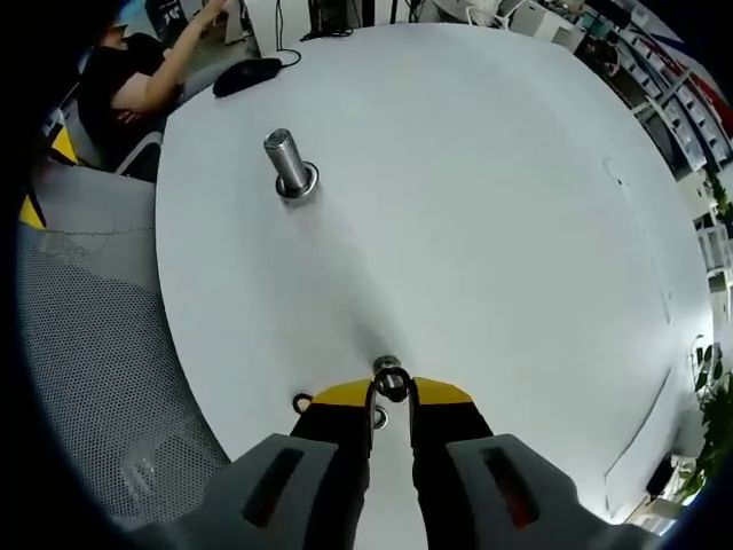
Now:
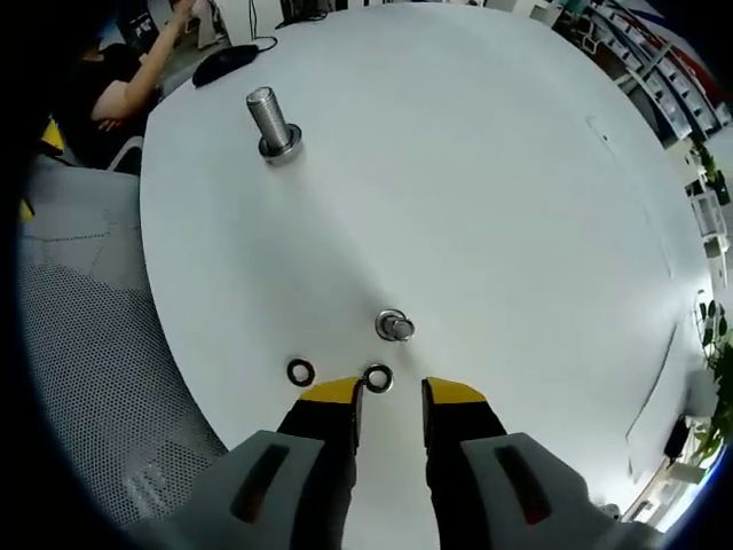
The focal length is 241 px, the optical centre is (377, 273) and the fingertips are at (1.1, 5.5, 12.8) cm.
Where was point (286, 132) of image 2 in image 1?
[304, 174]
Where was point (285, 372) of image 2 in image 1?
[290, 403]
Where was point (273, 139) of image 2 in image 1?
[290, 180]
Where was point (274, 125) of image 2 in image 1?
[292, 168]
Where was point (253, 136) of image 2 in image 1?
[270, 170]
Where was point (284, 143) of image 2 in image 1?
[302, 185]
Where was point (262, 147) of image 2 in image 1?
[279, 185]
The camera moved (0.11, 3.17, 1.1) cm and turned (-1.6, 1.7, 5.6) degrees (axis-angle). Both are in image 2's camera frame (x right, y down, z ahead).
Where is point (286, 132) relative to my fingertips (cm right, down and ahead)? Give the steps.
In image 1: (304, 174)
Lens distortion: too large to triangulate
Depth ≈ 14.6 cm
Right of the camera ≈ -6.7 cm
Down from the camera ≈ -10.4 cm
Offset = (right, down, depth) - fingertips = (-6.7, -10.4, 14.6) - (1.1, 5.5, 12.8) = (-7.8, -15.9, 1.8) cm
If I closed now, would that point be between the fingertips? no
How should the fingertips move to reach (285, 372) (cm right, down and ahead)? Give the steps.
In image 1: (290, 403)
Lens distortion: too large to triangulate
Depth ≈ 14.1 cm
Right of the camera ≈ -6.1 cm
Down from the camera ≈ 6.6 cm
Offset = (right, down, depth) - fingertips = (-6.1, 6.6, 14.1) - (1.1, 5.5, 12.8) = (-7.2, 1.1, 1.3) cm
If I closed now, would that point be between the fingertips? no
